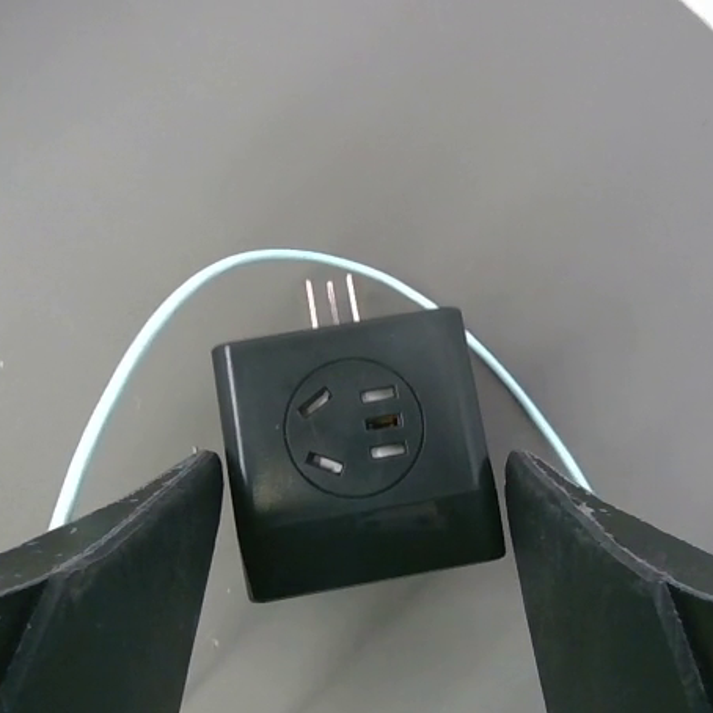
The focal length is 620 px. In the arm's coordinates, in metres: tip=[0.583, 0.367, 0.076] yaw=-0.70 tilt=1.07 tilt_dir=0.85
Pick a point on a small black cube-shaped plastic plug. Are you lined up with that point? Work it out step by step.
Small black cube-shaped plastic plug: pixel (363, 478)
Spot straight below the gripper: (362, 465)
Gap right in the picture ≈ -0.001 m
Gap up in the picture ≈ -0.003 m
Picture right, in the arm's axes = (cos(yaw), sin(yaw)) = (cos(-0.70), sin(-0.70)) = (0.765, -0.644)
Picture up, in the arm's axes = (-sin(yaw), cos(yaw)) = (0.644, 0.765)
Move = gap right · picture right + gap up · picture up = -0.001 · (0.765, -0.644) + (-0.003) · (0.644, 0.765) = (-0.003, -0.002) m
New position = tip + move = (0.583, 0.367) + (-0.003, -0.002) = (0.580, 0.365) m
Length of the move = √((-0.003)² + (-0.002)²) = 0.004 m
Lined up (within 0.02 m)? 0.004 < 0.02, so yes
